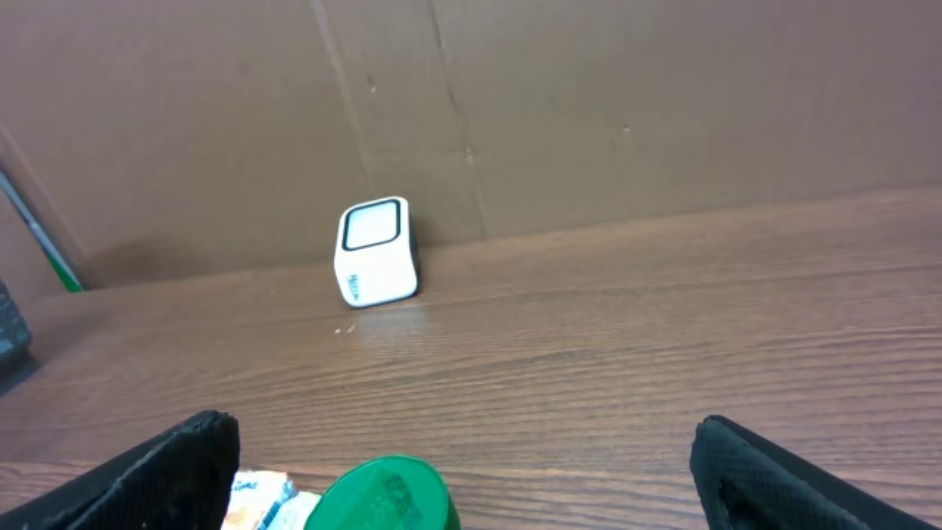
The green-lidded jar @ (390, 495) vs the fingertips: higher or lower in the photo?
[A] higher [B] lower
[B]

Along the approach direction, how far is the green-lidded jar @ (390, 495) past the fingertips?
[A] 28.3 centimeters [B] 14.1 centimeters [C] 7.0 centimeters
[C]

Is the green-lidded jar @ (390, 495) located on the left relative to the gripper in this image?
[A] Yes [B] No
[A]

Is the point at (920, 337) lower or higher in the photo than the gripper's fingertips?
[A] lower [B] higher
[B]

